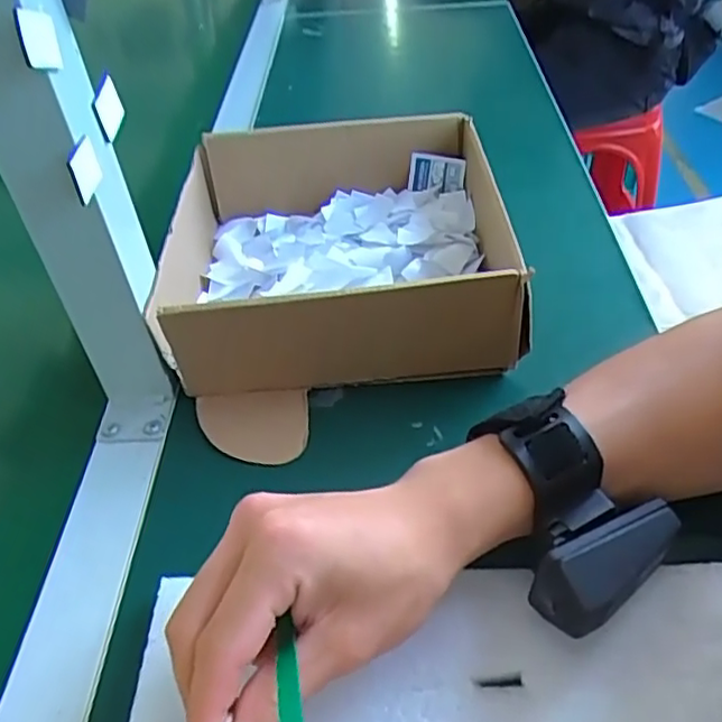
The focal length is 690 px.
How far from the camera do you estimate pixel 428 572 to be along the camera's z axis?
10.07 inches

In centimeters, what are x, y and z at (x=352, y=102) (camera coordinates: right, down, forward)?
(-1.4, -44.4, 119.1)

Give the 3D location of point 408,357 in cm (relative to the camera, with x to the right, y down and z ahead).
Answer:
(2.7, -0.2, 39.9)

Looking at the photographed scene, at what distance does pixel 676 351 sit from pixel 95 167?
0.292m

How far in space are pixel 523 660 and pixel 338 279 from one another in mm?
260

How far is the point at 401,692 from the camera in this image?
0.279 metres

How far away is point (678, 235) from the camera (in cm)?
117.4

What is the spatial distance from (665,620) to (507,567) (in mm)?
68

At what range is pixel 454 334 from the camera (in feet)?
1.275

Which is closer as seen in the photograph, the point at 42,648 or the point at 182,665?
the point at 182,665

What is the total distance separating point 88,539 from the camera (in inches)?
13.83

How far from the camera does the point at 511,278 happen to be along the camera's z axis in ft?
1.196

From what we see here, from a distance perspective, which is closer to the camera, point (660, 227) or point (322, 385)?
point (322, 385)

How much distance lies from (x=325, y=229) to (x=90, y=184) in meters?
0.217

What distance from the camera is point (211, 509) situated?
35.5 cm

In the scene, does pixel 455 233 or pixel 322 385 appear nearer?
pixel 322 385

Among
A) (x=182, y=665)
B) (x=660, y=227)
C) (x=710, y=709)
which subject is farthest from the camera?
(x=660, y=227)

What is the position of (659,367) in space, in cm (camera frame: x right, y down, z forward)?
(14.3, 0.3, 33.2)

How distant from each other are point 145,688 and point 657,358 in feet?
0.902

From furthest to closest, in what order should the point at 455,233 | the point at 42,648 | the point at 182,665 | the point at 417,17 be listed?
the point at 417,17
the point at 455,233
the point at 42,648
the point at 182,665

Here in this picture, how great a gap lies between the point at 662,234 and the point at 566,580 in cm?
103.9

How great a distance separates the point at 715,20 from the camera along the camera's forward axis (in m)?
1.274

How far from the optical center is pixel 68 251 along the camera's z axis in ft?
1.136
